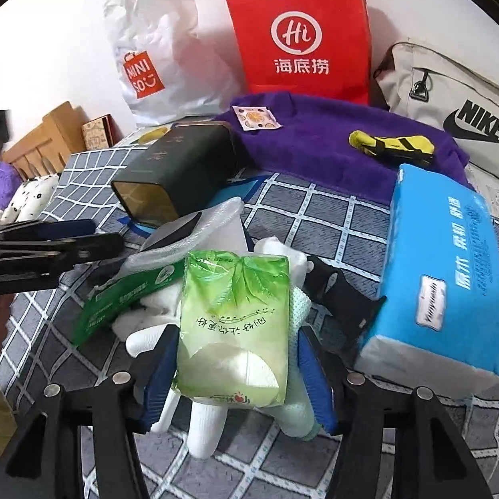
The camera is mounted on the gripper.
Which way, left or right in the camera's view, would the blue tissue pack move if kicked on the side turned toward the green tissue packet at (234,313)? right
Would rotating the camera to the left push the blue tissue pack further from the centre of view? yes
